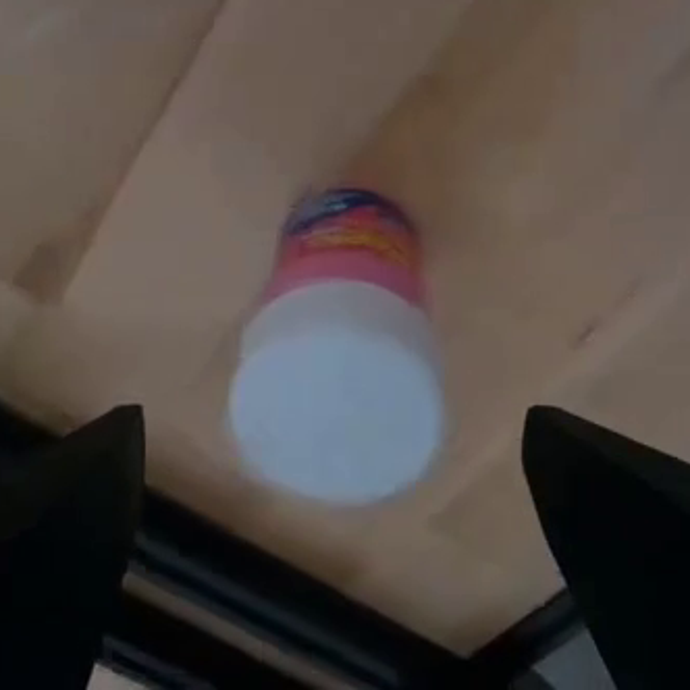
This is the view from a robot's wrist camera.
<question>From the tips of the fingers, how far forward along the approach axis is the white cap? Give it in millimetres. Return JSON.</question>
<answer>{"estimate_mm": 11}</answer>
